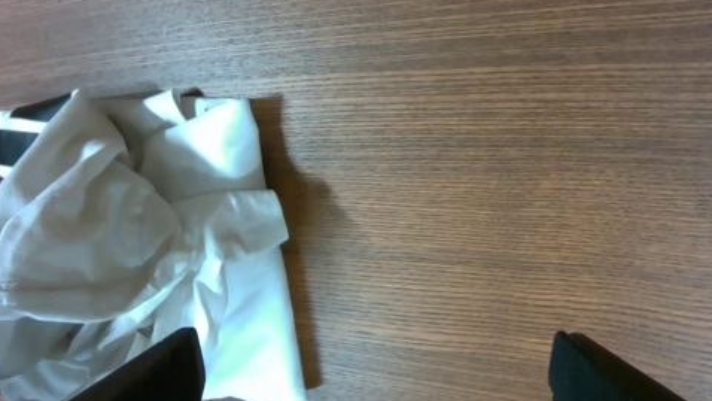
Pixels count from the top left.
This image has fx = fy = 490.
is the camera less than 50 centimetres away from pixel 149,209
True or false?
true
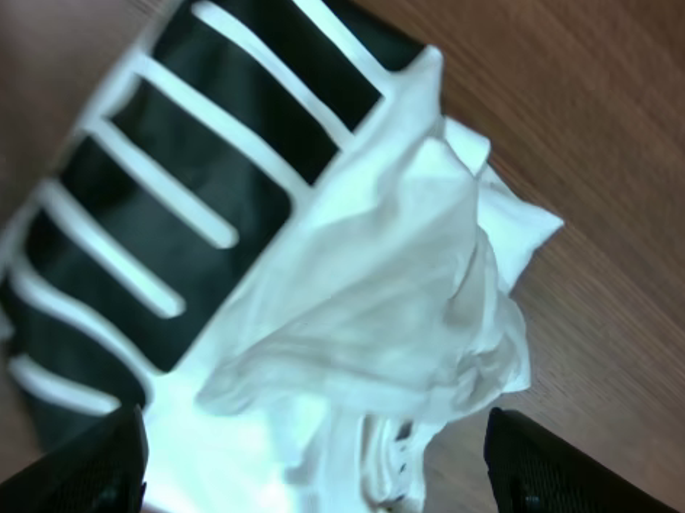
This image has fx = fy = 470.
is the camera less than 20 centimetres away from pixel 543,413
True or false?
false
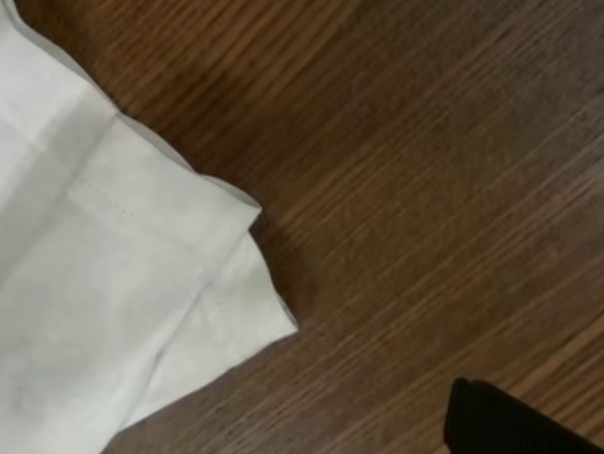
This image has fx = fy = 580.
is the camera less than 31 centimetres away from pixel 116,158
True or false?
true
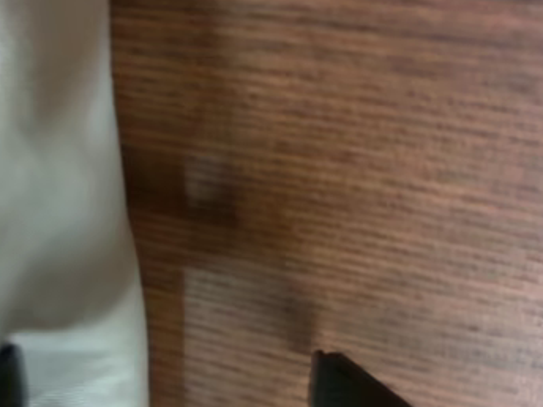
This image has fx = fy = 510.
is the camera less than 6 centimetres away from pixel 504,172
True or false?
false
